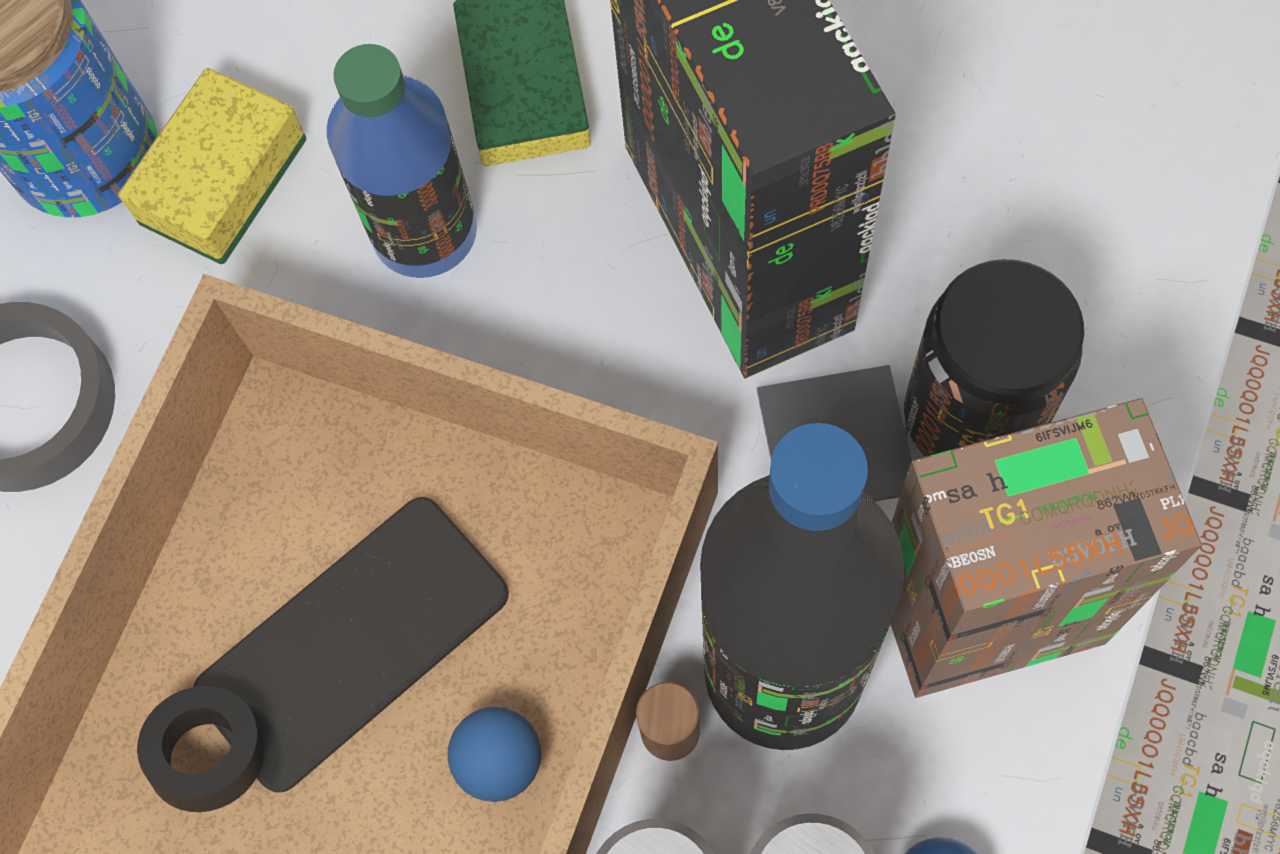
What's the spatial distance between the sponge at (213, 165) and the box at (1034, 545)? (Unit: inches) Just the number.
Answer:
18.6
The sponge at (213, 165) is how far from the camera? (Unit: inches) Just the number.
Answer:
34.3
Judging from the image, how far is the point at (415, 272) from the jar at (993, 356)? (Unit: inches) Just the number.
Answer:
12.2
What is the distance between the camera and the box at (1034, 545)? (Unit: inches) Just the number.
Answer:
25.3
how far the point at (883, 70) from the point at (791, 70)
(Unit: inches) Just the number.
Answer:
10.3
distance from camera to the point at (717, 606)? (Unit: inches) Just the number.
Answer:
24.4
